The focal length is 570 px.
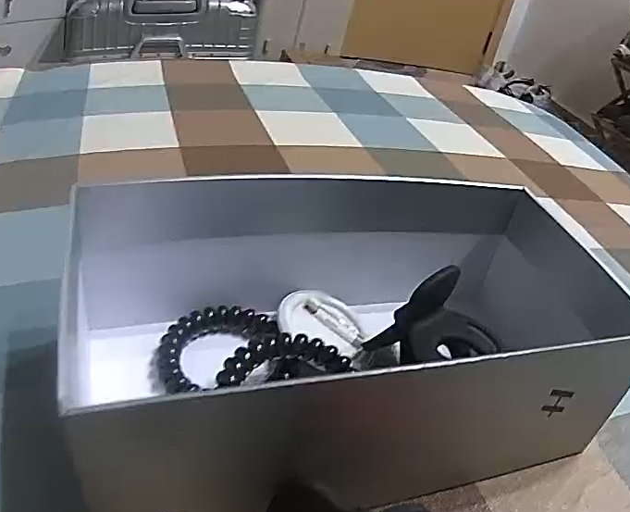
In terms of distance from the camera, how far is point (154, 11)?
49.26 inches

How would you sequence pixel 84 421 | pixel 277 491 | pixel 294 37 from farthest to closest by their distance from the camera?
1. pixel 294 37
2. pixel 277 491
3. pixel 84 421

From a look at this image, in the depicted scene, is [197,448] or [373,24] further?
[373,24]

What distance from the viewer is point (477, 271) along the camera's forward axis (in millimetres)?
253

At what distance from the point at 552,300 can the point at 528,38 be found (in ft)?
8.01

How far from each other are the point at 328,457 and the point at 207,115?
31.7cm

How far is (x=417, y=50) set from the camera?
232.2 centimetres

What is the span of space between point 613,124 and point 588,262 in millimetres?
1662

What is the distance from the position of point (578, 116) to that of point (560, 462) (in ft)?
7.03

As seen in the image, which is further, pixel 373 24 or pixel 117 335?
pixel 373 24

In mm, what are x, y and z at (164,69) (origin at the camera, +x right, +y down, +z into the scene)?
(-136, -168, 479)

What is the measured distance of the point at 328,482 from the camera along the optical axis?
0.481ft

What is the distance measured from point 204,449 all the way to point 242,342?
95mm

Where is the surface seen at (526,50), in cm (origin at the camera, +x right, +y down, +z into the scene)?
(88.9, -95.2, 230.6)

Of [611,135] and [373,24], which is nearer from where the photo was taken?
[611,135]

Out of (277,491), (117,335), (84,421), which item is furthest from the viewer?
(117,335)

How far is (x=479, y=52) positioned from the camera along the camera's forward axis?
240.2 centimetres

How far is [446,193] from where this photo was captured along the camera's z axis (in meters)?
0.22

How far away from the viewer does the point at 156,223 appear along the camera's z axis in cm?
19.1

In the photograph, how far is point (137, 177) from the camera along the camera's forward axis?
0.32 metres

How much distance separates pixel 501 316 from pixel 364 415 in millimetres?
133

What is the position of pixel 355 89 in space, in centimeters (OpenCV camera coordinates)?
(3.3, -15.4, 50.9)

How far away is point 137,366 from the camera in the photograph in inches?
7.75
